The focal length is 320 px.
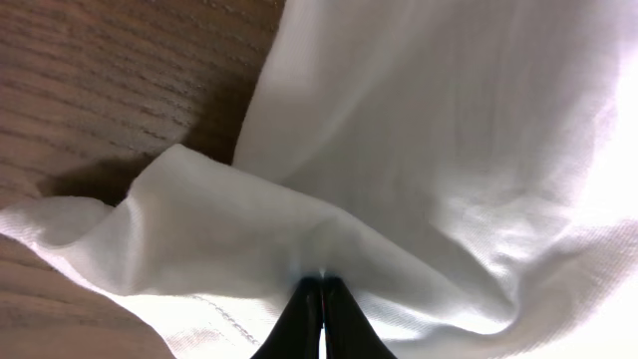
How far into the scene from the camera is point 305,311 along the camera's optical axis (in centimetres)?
7.2

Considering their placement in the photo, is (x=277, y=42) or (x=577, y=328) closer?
(x=277, y=42)

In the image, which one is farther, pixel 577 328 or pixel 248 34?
pixel 577 328

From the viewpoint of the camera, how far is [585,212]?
3.41 inches

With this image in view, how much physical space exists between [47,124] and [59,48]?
0.018 m

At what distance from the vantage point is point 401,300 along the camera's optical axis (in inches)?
3.65

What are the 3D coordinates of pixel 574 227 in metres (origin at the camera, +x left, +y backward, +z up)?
(-0.069, -0.088, -0.013)

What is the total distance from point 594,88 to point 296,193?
0.250 feet

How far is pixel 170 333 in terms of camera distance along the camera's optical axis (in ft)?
0.320

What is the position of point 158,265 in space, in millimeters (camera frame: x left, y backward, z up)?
(44, -86, -23)

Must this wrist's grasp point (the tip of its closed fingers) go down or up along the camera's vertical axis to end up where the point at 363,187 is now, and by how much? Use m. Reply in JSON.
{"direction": "up", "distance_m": 0.032}

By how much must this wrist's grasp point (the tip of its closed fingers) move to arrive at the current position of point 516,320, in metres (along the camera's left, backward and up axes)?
(-0.060, -0.002, -0.009)

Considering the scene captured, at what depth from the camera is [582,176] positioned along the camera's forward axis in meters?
0.083

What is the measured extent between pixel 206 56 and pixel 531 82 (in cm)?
7.6

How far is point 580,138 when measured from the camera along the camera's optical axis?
81 millimetres

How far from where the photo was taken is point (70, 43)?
7.0 centimetres

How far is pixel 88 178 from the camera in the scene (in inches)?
3.20

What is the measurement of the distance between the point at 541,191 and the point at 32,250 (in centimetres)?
13.8

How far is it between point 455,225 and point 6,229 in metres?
0.116

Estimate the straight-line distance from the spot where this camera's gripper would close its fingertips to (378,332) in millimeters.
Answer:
22

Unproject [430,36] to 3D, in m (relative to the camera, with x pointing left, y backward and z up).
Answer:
(-0.024, -0.073, 0.033)

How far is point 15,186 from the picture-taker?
0.081 m

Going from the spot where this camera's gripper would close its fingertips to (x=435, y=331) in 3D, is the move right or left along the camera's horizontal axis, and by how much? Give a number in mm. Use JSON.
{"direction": "right", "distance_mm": 36}
